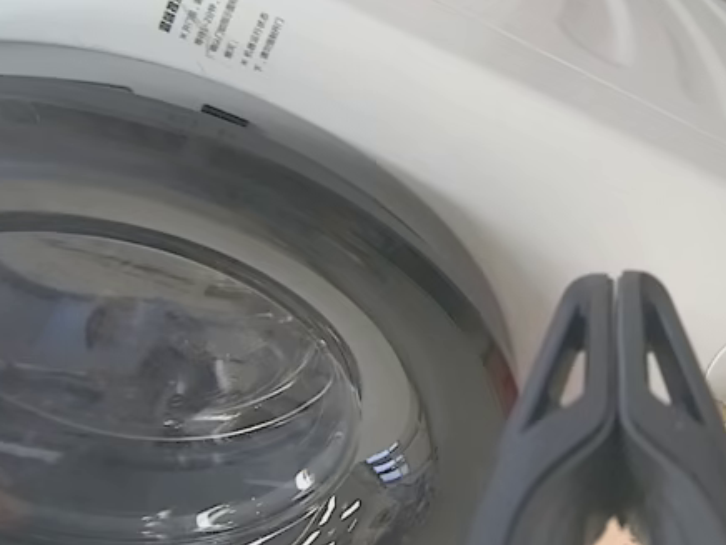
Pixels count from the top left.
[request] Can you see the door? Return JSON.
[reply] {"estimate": true}
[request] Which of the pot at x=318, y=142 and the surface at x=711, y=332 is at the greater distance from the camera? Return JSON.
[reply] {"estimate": null}
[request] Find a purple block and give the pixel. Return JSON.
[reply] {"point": null}
